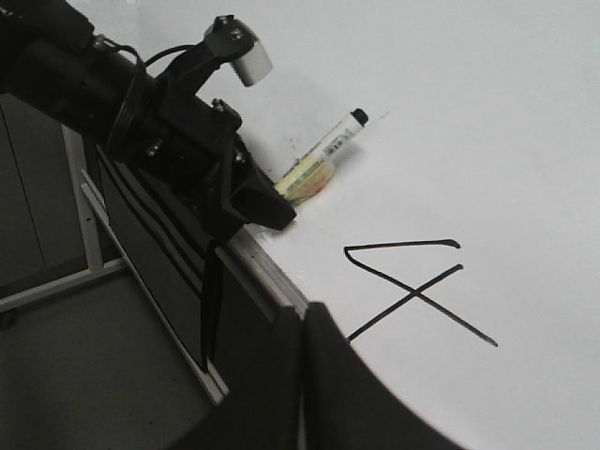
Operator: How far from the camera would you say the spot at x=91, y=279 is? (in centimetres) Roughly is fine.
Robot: 132 cm
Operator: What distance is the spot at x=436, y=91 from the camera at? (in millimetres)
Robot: 362 mm
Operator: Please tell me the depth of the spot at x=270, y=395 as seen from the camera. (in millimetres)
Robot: 73 mm
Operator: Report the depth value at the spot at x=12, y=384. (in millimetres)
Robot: 1139 mm
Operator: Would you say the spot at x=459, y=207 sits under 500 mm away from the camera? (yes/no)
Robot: Yes
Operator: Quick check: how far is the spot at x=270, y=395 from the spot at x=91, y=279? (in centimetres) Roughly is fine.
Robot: 139 cm
